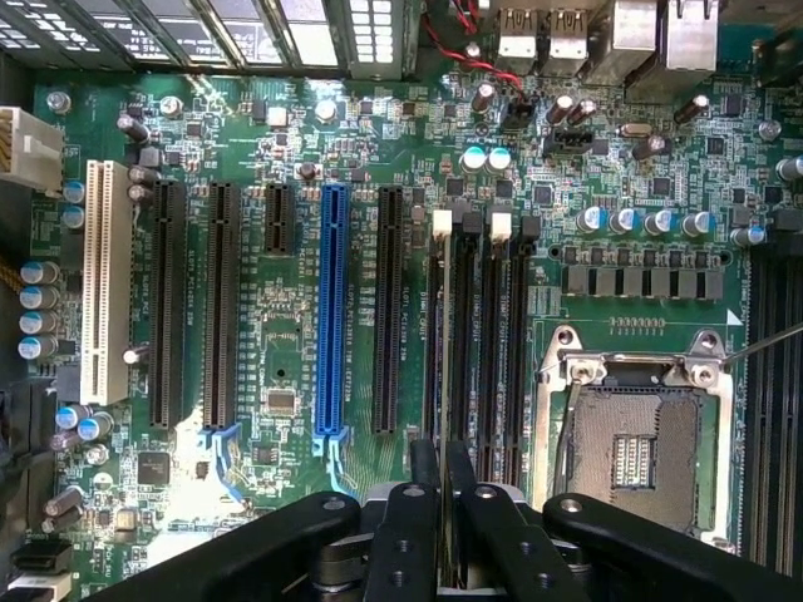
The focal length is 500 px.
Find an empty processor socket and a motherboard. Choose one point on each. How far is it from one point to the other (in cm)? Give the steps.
Empty processor socket: at (635, 453), depth ≈ 18.7 cm
Motherboard: at (289, 375), depth ≈ 18.7 cm
Gap in the image plane ≈ 13.5 cm
Depth gap = 18.7 − 18.7 = 0.0 cm
Total distance = √(gap in the image plane² + depth gap²) = √(13.5² + 0.0²) = 13.5 cm
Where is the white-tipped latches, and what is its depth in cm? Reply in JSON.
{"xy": [441, 226], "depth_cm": 16.9}
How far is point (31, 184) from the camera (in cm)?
17.5
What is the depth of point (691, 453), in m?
0.188
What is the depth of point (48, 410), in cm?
17.9
